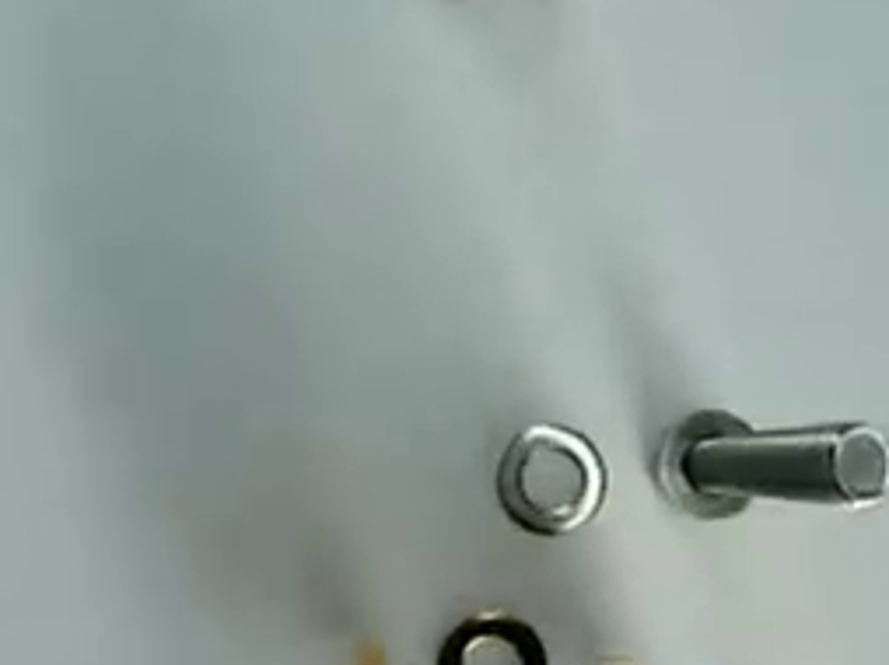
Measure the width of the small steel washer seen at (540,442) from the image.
It measures about 0.7 inches.
